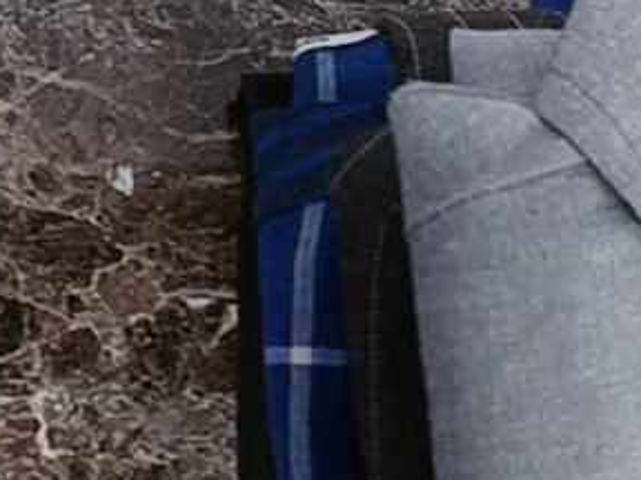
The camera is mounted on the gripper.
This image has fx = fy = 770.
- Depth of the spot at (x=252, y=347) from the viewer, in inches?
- about 6.7 inches
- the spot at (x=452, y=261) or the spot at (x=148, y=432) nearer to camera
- the spot at (x=452, y=261)
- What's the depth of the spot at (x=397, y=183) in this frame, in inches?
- about 4.8 inches
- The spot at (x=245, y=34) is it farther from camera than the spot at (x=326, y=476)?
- yes
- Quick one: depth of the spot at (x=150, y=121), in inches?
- about 7.0 inches
